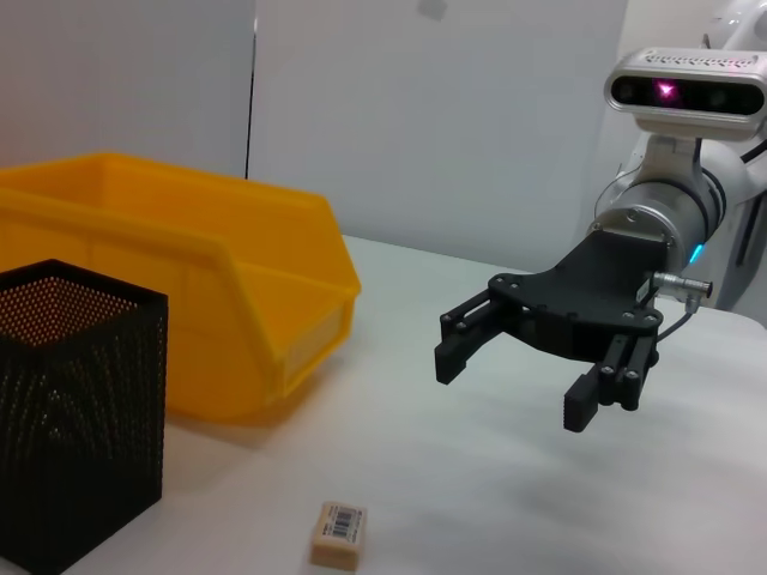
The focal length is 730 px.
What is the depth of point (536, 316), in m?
0.34
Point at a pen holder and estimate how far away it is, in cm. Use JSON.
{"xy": [72, 419], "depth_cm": 29.7}
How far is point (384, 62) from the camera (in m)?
0.84
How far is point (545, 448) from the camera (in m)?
0.47
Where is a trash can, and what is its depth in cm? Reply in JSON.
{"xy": [181, 289], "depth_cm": 41.1}
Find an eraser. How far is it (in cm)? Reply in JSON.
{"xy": [338, 532], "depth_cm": 34.4}
